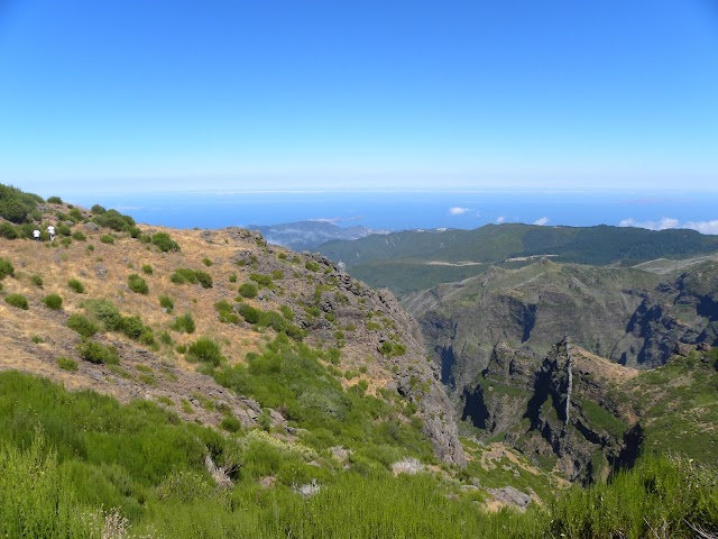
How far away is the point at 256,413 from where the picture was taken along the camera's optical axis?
1511cm

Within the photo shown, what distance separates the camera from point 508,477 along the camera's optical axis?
3262 centimetres

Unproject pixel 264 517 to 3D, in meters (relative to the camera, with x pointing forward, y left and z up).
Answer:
(5.92, 1.45, -3.79)

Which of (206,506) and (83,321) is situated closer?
(206,506)

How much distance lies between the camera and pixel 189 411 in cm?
1274

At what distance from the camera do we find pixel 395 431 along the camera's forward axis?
19.3 meters

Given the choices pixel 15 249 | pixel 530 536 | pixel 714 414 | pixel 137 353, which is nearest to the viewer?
pixel 530 536

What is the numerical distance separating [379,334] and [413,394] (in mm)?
5452

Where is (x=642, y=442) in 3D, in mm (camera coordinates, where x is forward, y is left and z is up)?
(68938, -50531, -30919)

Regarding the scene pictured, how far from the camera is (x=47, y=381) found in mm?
10656

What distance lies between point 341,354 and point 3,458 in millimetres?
20415

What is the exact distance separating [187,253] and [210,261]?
190 centimetres

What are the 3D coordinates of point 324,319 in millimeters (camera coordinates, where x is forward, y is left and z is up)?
(27359, 2422, -3534)

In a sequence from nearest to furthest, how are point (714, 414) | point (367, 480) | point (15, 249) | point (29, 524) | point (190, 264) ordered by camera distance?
1. point (29, 524)
2. point (367, 480)
3. point (15, 249)
4. point (190, 264)
5. point (714, 414)

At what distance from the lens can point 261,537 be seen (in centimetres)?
499

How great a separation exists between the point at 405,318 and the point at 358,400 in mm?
17532

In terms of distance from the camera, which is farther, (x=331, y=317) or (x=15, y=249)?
(x=331, y=317)

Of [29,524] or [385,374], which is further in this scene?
[385,374]

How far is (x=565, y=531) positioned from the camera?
5.60 meters

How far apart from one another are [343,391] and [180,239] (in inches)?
739

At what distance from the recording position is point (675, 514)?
5.48 meters

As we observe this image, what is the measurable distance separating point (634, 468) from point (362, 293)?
26.5 m

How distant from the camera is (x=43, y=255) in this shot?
831 inches
